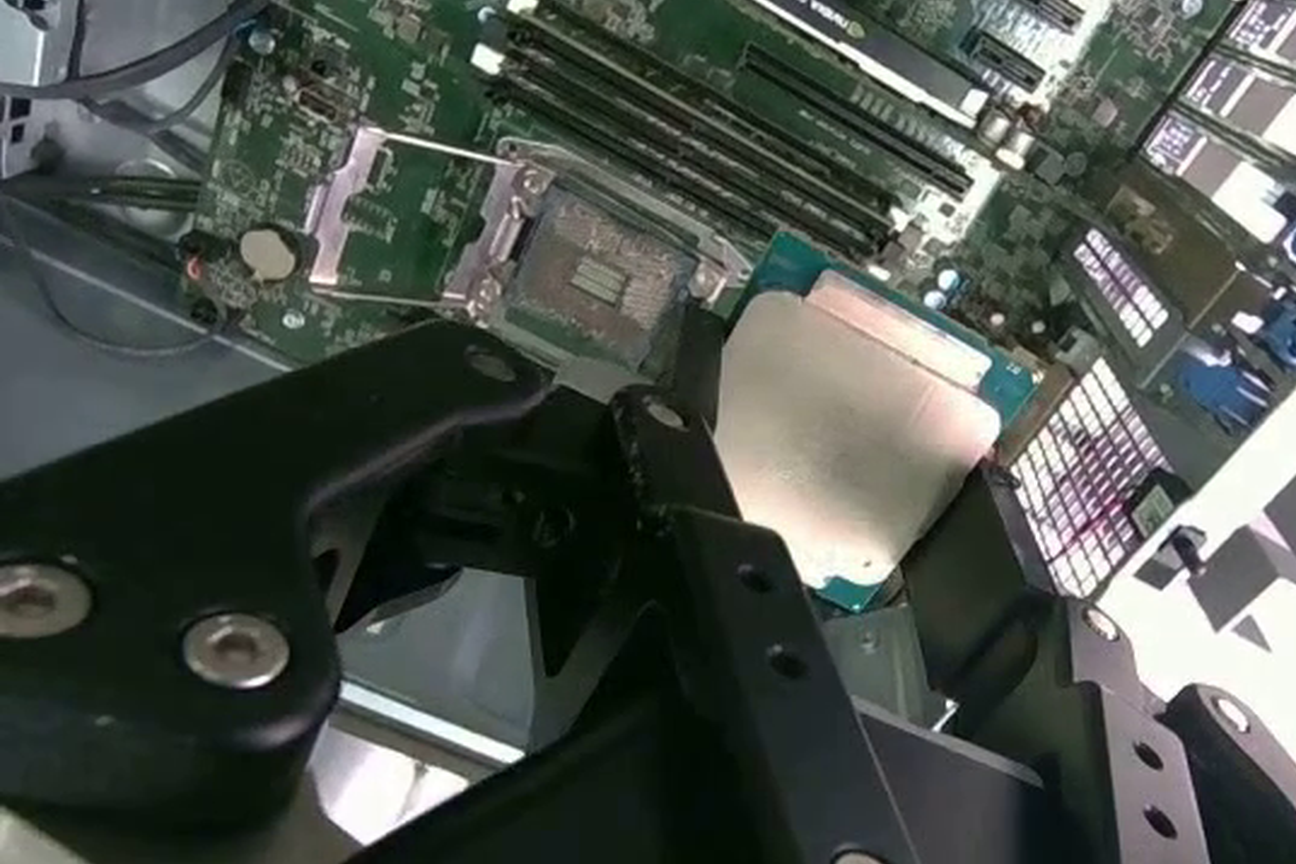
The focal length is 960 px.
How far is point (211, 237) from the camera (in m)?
0.357
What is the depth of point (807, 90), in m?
0.319
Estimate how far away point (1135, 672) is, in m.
0.112
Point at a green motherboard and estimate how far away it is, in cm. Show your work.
Position in the image: (544, 121)
Edge pixels: (218, 136), (1140, 136)
Apparent span = 1140 - 218 = 922 px
Physical span ~ 32.5 cm
Depth = focal length * physical span / apparent span = 960 * 32.5 / 922 = 33.8 cm
